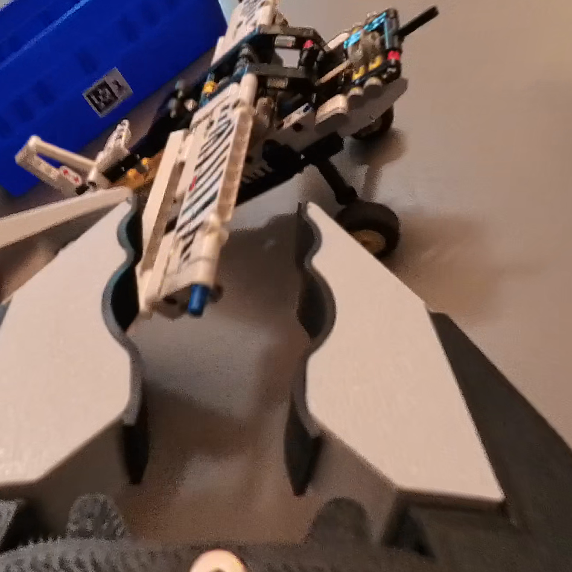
> please estimate depth for pixel column 163, row 5
In cm, please. Just the number.
39.5
> please estimate depth for pixel column 63, row 5
In cm, please. Just the number.
50.8
> please estimate depth for pixel column 569, row 26
In cm, please. Just the number.
29.1
> please estimate depth for pixel column 22, row 463
In cm, please. Just the number.
6.3
> please estimate depth for pixel column 365, row 174
In cm, please. Just the number.
28.4
> please estimate depth for pixel column 66, row 418
In cm, please. Just the number.
6.9
> the camera and pixel column 441, row 295 more than 42 centimeters apart?
no
> Checking: how far is pixel column 66, row 418 from pixel column 365, row 174, in cm? Just the number.
24.4
